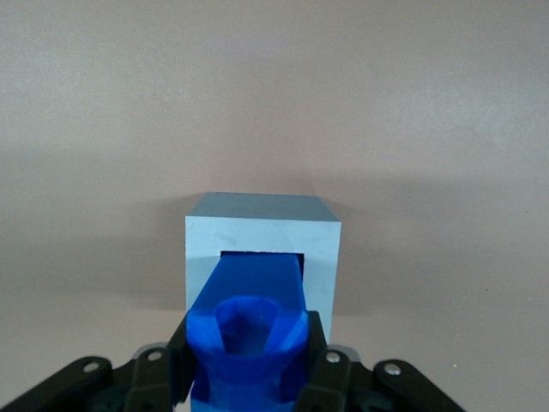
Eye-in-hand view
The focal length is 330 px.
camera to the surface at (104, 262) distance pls Approximately 10.5 inches
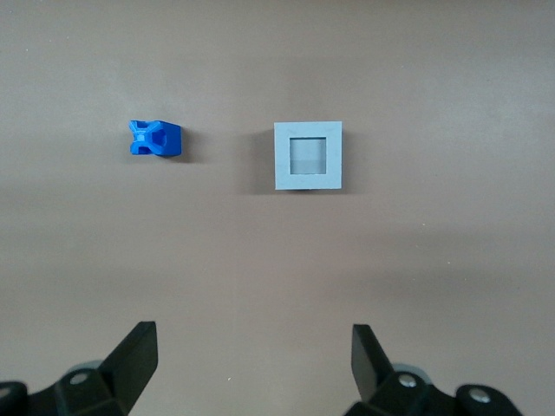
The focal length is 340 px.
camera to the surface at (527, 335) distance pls Approximately 22.3 inches
